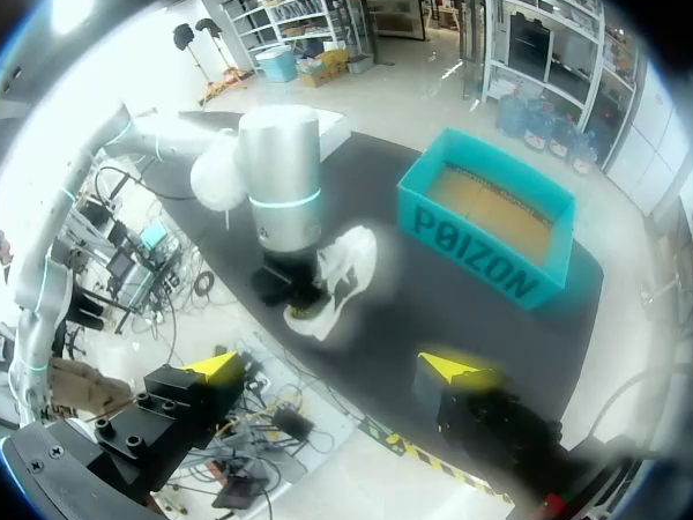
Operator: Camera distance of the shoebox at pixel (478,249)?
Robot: 44.6 cm
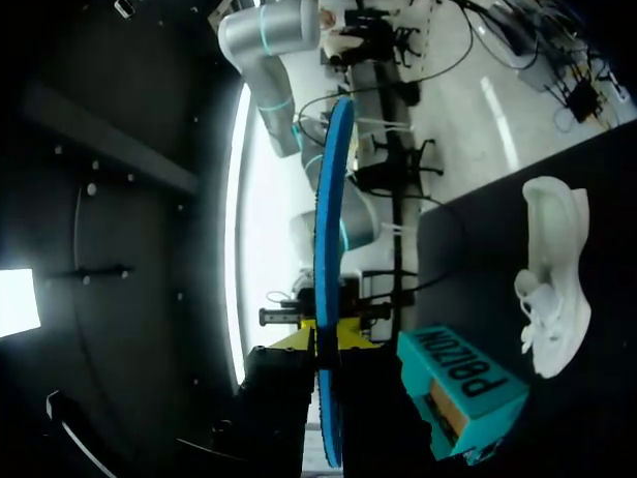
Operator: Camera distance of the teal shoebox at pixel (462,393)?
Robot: 24.5 cm
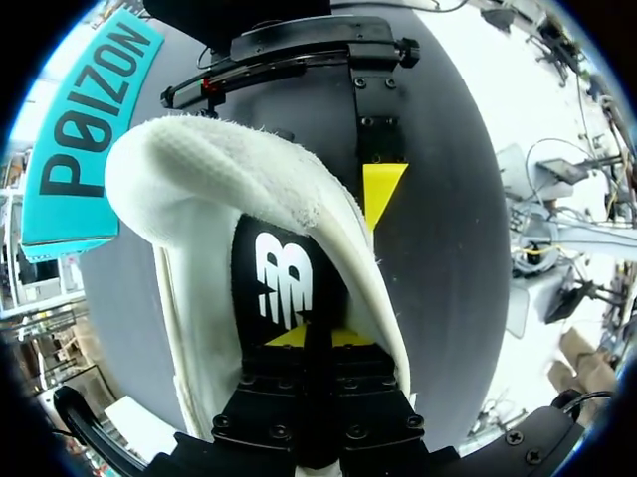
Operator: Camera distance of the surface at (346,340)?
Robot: 9.1 cm
